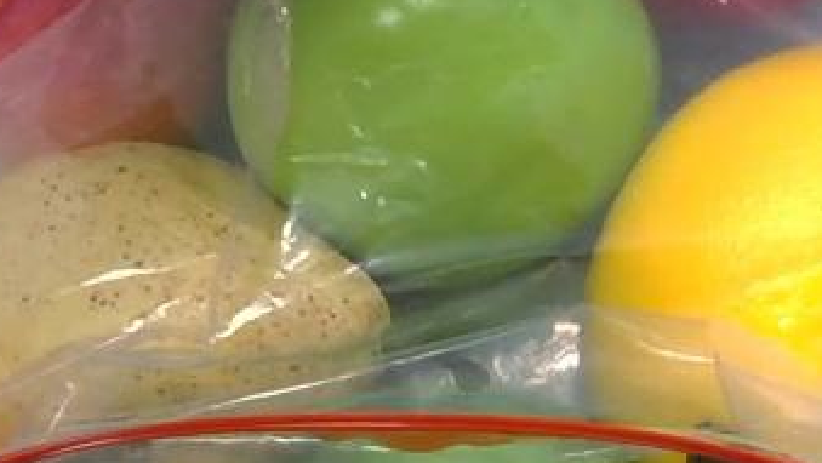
When the orange fruit at column 781, row 282 is dragged toward the photo's centre, which side of it leads, right or left? Answer in JSON. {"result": "left"}
Would a small pan to the left move the orange fruit at column 781, row 282 closer to the edge of the picture? Answer in JSON. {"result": "yes"}
